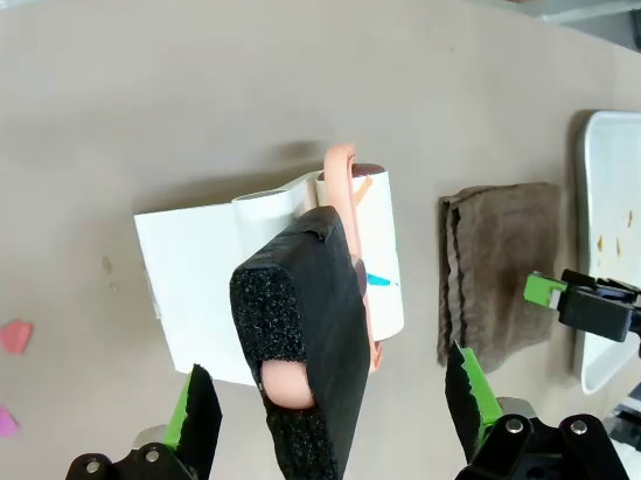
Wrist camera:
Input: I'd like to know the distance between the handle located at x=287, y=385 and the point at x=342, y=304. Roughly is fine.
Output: 5 cm
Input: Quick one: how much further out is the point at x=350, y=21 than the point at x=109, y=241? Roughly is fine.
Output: 5 cm
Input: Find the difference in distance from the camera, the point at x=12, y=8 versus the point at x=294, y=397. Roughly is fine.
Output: 6 cm
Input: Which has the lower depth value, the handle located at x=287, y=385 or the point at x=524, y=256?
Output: the handle located at x=287, y=385
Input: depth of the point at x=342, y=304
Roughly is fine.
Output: 16 cm
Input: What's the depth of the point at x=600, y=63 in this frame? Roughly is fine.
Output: 44 cm
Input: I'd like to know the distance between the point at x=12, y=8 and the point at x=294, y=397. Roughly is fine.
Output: 27 cm
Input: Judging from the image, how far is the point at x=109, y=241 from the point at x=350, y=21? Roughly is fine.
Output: 22 cm
